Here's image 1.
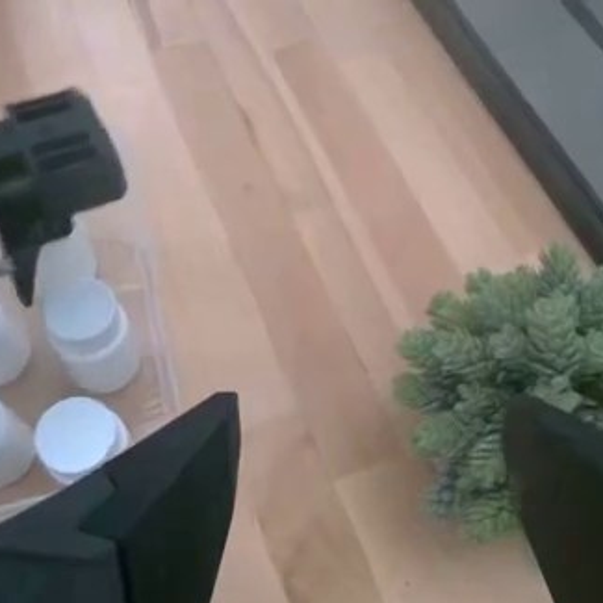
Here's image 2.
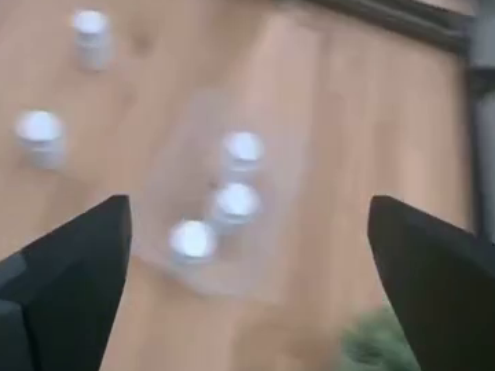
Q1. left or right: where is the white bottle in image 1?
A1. left

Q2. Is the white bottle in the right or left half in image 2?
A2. left

